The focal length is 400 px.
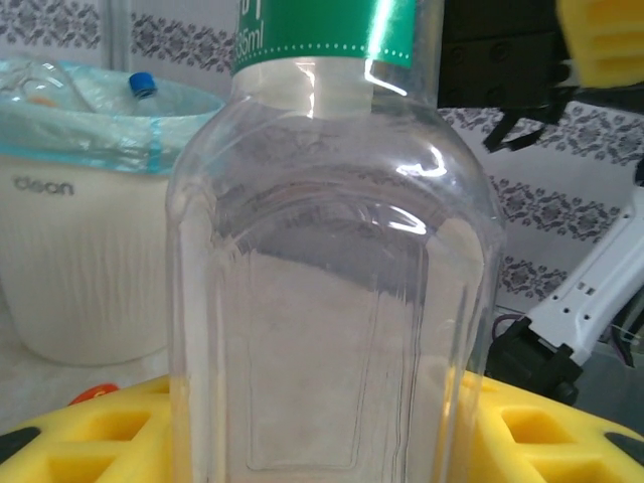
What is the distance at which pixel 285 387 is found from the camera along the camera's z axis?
0.06 meters

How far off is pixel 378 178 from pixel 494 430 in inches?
1.83

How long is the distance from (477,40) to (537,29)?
2.0 centimetres

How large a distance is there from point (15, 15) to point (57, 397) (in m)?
0.54

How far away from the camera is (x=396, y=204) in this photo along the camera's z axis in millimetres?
63

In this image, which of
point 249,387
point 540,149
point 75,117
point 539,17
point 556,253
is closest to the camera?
point 249,387

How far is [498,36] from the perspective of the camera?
13.9cm

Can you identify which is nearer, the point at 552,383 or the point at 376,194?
the point at 376,194

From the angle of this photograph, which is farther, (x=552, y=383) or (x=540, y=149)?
(x=540, y=149)

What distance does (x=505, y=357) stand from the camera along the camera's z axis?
42.5cm

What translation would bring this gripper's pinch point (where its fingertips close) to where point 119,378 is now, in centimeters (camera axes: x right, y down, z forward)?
(-22.8, 12.1, 36.1)

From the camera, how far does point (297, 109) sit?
2.65 inches

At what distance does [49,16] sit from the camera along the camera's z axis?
2.013ft

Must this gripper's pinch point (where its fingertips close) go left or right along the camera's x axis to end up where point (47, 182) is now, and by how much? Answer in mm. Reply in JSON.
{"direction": "left", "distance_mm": 232}

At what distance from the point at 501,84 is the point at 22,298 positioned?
1.586 feet

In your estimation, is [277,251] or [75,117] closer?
[277,251]

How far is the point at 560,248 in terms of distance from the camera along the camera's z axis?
2.240 feet

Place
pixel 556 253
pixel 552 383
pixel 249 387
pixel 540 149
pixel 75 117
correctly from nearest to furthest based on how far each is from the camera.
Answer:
pixel 249 387 < pixel 75 117 < pixel 552 383 < pixel 540 149 < pixel 556 253

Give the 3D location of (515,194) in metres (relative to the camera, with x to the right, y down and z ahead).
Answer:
(0.341, -0.085, 0.669)

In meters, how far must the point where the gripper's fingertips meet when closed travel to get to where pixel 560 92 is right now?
0.13

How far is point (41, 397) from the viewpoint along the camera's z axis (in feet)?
1.36

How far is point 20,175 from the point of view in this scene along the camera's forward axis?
33.4 centimetres

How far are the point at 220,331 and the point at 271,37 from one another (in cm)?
4.9

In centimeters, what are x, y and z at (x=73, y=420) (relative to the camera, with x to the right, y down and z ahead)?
(-4.3, 3.1, 6.9)

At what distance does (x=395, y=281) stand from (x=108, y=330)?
0.46m

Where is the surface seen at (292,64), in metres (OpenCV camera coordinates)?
(-0.004, -0.030, 0.065)

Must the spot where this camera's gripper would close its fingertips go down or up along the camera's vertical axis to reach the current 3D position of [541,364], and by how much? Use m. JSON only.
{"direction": "down", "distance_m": 0.088}
